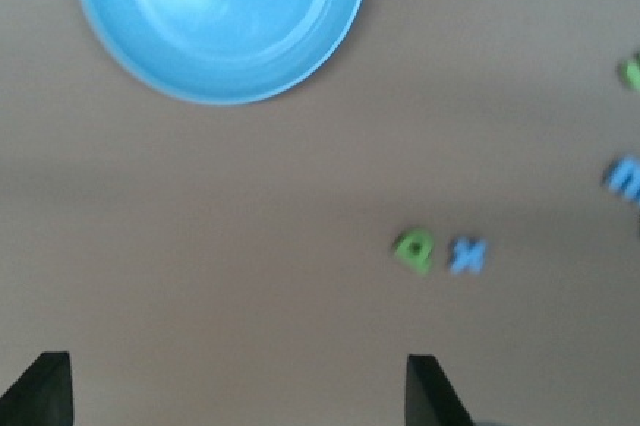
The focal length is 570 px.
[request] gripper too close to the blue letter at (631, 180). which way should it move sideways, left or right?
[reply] left
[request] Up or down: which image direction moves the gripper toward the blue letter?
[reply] up
